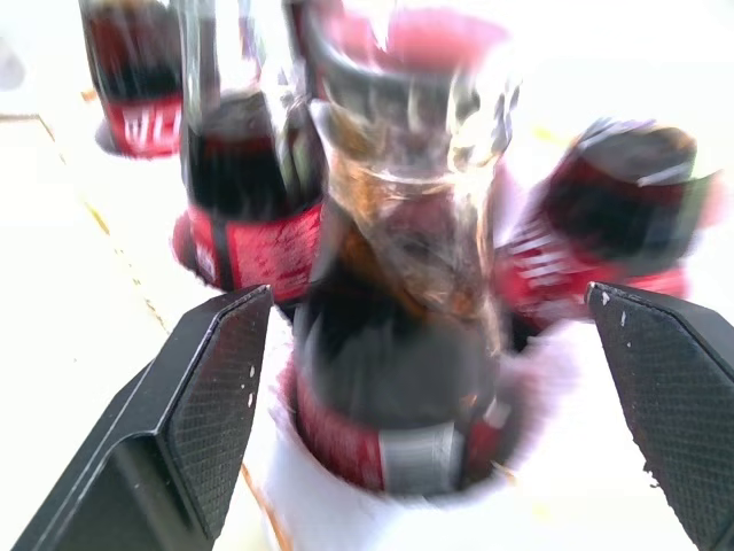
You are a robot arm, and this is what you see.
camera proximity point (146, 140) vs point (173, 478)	Point (173, 478).
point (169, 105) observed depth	18.5 cm.
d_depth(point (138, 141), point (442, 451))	8.8 cm.
